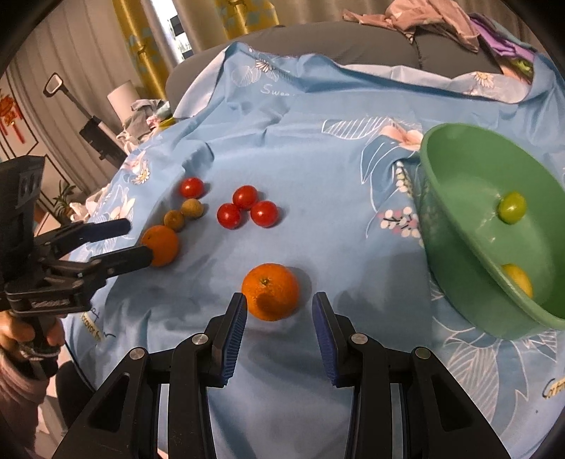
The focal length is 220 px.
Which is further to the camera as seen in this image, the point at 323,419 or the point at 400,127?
the point at 400,127

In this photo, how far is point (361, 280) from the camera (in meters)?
0.153

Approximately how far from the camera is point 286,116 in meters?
0.348

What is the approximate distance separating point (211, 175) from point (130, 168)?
0.284 m

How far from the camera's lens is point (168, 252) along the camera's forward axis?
8.11 inches

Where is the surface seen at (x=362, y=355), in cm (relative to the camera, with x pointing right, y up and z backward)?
(2.9, -4.0, -6.7)

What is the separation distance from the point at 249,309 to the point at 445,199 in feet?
0.455

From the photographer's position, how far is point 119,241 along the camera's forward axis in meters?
0.269

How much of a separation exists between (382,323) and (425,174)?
0.312 feet

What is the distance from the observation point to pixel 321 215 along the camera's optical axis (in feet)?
0.684

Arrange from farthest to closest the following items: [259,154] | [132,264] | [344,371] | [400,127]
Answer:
[259,154] > [400,127] > [132,264] > [344,371]

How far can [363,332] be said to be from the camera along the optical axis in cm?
12.1

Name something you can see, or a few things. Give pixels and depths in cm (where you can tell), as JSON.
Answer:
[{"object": "green bowl", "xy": [459, 226], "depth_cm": 8.1}, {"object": "yellow fruit", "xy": [518, 281]}, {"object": "smaller orange", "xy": [271, 292], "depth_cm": 13.9}, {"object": "floor lamp", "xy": [71, 94]}, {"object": "green fruit", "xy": [511, 207]}]

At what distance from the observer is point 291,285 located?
14.5 centimetres

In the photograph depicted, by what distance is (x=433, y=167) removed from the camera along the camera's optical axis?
0.153 metres

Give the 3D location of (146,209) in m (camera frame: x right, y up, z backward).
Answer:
(-0.213, 0.052, -0.295)

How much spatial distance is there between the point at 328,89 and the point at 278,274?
49.4 cm

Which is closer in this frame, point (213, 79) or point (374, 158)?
point (374, 158)
